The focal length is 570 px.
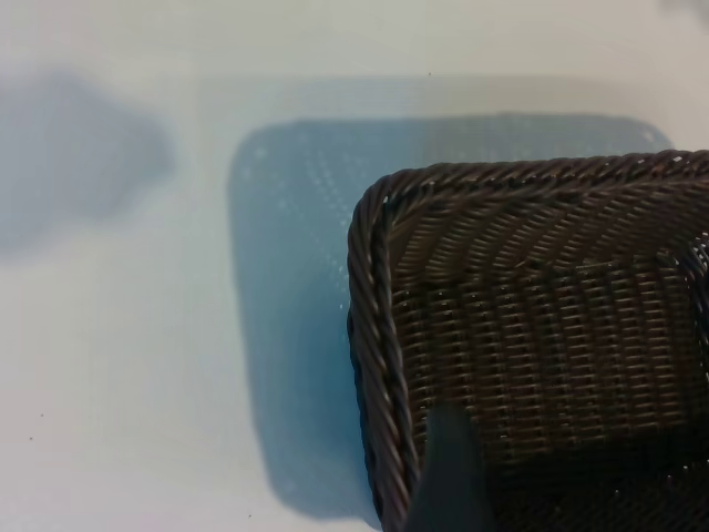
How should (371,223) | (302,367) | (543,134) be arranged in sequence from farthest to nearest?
(543,134)
(302,367)
(371,223)

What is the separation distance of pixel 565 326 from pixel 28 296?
1.030 feet

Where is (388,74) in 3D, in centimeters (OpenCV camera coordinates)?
(1.7, -11.6, 38.0)

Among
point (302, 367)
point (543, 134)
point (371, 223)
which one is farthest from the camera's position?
point (543, 134)

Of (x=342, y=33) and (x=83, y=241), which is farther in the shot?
(x=342, y=33)

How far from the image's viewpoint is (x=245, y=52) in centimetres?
34.4

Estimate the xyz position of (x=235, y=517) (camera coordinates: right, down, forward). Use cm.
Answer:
(-6.4, 13.6, 29.4)

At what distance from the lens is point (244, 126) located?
1.099ft

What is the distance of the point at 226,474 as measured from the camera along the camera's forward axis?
11.67 inches

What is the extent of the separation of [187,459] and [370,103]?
23.5 cm

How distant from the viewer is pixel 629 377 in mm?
392

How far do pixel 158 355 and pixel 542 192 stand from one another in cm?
21.1

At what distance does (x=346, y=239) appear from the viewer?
34.6 centimetres

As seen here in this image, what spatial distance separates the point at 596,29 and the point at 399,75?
18.9cm

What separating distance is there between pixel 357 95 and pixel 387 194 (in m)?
0.136

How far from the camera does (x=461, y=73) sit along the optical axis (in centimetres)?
40.2

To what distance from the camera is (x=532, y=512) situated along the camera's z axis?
347mm

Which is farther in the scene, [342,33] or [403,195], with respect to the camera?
[342,33]

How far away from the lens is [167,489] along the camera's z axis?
285mm

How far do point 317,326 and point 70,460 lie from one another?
13.7 cm

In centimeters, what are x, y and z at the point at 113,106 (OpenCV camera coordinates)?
(-13.3, -7.7, 30.9)

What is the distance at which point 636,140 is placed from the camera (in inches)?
17.82
